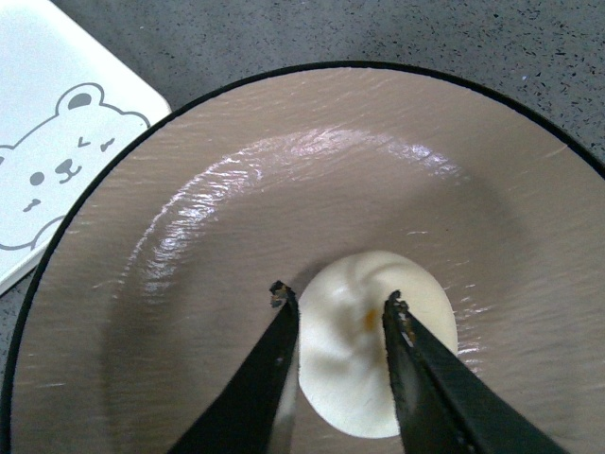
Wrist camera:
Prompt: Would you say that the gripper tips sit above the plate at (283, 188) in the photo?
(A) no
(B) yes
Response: (A) no

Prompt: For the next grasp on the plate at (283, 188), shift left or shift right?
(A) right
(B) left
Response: (B) left

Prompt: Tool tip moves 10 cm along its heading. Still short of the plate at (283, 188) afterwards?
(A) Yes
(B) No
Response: (B) No

